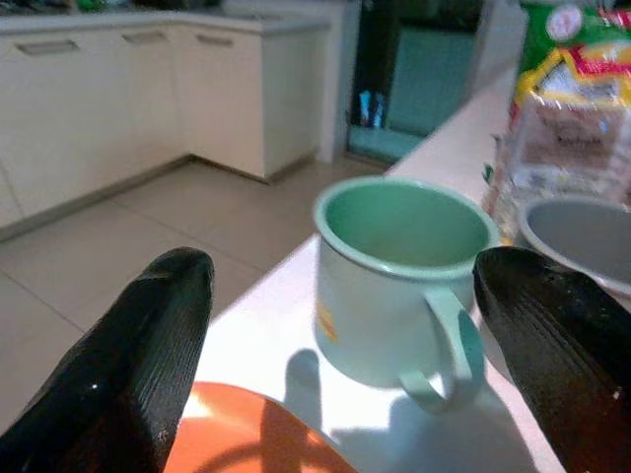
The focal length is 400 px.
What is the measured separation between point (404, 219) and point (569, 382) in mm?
151

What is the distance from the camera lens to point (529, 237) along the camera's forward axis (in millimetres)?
174

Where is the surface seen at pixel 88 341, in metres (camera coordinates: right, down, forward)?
(-0.035, 0.017, 0.061)

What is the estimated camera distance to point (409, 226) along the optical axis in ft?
0.704

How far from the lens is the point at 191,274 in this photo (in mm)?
85

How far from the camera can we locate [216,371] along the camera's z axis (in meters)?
0.201

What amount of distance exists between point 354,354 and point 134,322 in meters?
0.138

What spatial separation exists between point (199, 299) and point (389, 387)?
0.135 m

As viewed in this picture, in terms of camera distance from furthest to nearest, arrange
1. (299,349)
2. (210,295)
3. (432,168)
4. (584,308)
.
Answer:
(432,168)
(299,349)
(210,295)
(584,308)

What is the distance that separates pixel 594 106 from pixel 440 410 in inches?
7.85

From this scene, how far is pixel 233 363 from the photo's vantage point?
20.6 centimetres

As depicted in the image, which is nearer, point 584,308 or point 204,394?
point 584,308

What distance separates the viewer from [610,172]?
0.248 meters

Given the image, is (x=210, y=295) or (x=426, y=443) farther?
(x=426, y=443)

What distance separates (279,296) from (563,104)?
211 mm

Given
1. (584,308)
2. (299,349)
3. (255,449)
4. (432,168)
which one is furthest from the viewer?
(432,168)

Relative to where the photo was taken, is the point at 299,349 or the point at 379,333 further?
the point at 299,349

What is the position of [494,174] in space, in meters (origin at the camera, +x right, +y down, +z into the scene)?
(0.138, -0.044, 0.311)

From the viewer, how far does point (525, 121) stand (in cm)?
26.0

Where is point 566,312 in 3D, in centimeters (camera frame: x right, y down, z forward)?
(4.2, 1.4, 6.8)

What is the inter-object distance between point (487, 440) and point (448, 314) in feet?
0.238

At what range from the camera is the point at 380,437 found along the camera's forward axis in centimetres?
17.5

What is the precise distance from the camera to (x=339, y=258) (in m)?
0.166
